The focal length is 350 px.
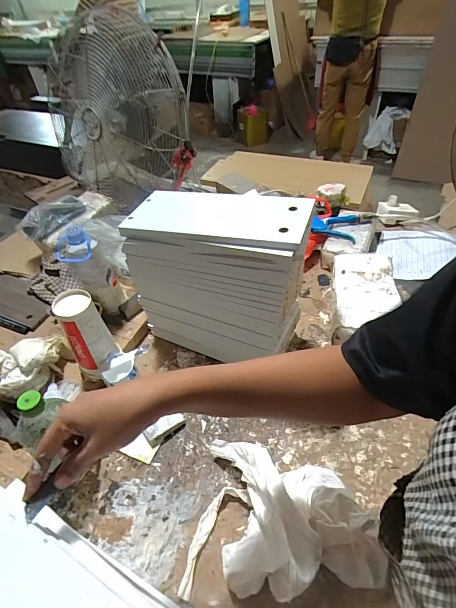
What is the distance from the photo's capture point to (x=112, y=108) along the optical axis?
3.013ft

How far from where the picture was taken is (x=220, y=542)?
19.17 inches

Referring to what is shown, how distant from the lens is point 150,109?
907mm

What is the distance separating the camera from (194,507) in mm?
524

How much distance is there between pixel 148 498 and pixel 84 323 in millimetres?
295

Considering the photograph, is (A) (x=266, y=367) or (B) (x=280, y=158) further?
(B) (x=280, y=158)

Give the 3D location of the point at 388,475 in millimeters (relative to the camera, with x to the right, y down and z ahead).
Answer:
(238, 254, 512)

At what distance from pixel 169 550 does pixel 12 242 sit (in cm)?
81.6

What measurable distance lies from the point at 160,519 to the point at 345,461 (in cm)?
29.5

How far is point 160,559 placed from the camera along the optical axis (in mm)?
481

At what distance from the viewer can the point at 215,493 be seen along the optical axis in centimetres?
53.5

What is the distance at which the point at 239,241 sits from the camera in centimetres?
50.2

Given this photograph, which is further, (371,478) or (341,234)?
(341,234)

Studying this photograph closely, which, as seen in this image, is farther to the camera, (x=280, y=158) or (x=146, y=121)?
(x=280, y=158)

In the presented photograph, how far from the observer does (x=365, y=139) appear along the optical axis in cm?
252.6

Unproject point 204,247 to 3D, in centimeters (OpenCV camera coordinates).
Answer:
(-3.6, -8.7, 52.8)

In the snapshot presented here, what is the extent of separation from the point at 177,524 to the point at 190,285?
0.367m

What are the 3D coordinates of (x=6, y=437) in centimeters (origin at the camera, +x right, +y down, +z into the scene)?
(-37.1, 22.3, 57.9)

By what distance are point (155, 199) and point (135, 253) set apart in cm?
10.8

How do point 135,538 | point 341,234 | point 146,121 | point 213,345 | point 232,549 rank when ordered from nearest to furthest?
point 232,549, point 135,538, point 213,345, point 341,234, point 146,121

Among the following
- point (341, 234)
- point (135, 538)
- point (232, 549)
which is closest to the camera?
point (232, 549)

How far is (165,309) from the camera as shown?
0.681m

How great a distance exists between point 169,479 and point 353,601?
11.49 inches
